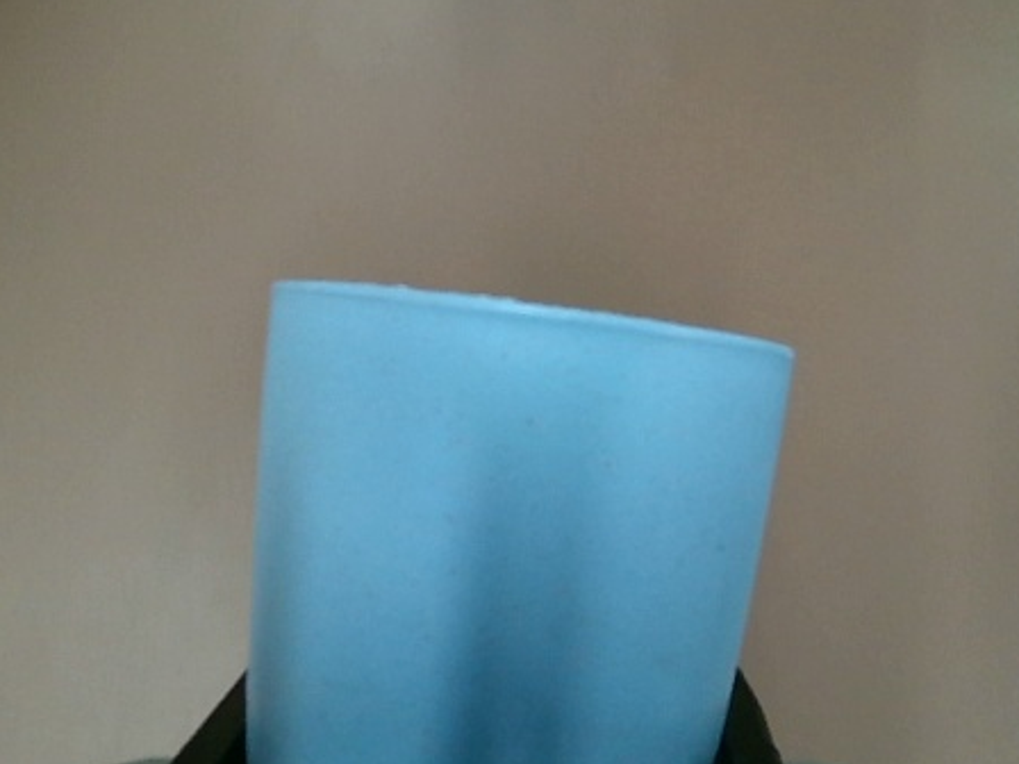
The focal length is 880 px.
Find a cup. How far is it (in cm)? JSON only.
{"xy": [515, 492], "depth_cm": 9.8}
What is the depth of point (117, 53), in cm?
50.5
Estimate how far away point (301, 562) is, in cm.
10.6
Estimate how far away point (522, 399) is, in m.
0.096
